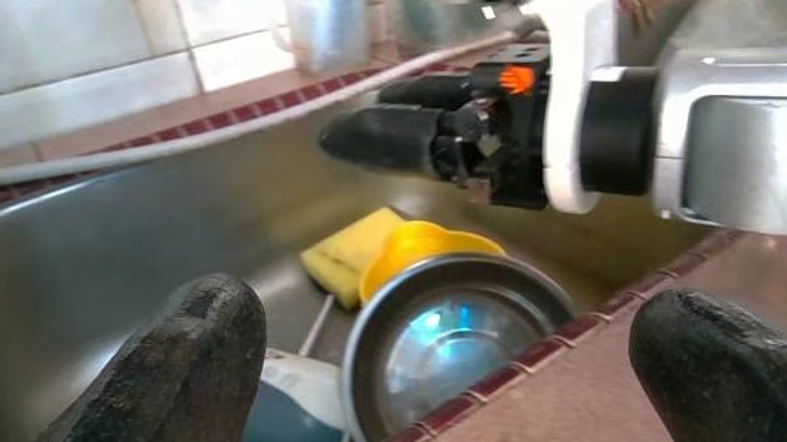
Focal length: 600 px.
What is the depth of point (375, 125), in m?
0.24
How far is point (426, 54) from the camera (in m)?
0.49
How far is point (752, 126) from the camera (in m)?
0.19
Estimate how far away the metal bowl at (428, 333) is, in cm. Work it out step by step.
Physical span ≈ 13.0 cm
Opposite edges: (341, 389), (532, 269)
Span in the image = √((532 − 341)² + (389 − 269)²) = 226 px
Distance = focal length × physical span / span in the image = 600 × 13.0 / 226 = 34.5 cm
